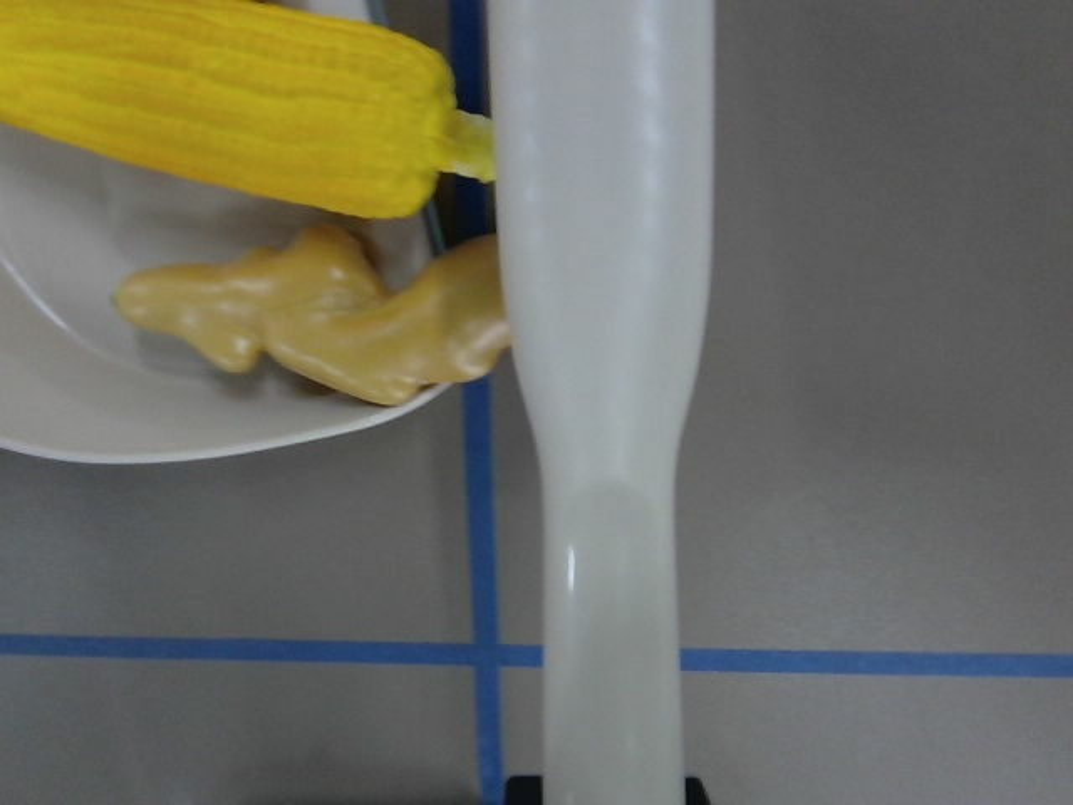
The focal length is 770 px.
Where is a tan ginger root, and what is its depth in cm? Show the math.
Position in the image: (311, 306)
Opposite edges: (307, 375), (318, 225)
Size in the image = √((318 - 307)² + (375 - 225)²) = 150 px
Real size ≈ 4.6 cm
Depth = focal length × real size / size in the image = 770 × 4.6 / 150 = 23.6 cm
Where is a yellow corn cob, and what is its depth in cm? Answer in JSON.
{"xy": [299, 108], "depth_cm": 20.0}
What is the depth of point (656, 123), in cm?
13.3
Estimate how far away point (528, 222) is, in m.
0.138
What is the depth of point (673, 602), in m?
0.143
